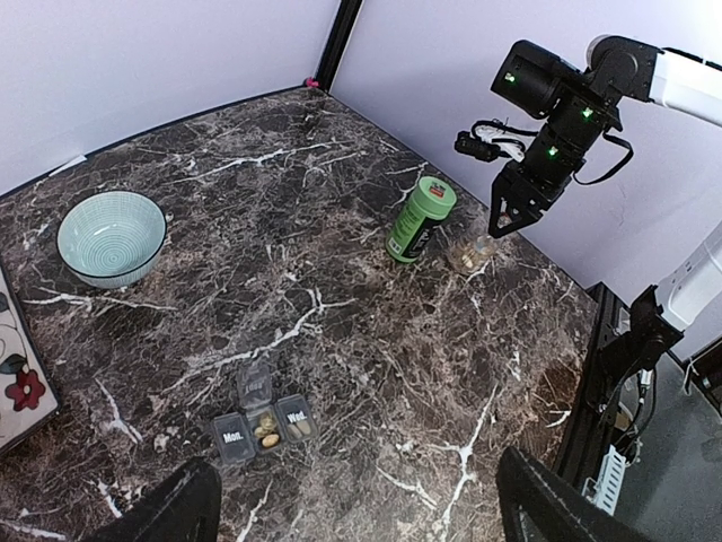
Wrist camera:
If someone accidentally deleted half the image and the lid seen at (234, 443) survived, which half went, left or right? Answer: Right.
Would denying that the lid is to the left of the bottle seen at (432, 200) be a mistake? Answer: Yes.
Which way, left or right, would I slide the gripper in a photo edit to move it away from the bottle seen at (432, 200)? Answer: Left.
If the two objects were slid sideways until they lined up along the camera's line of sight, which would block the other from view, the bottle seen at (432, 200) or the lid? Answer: The lid.
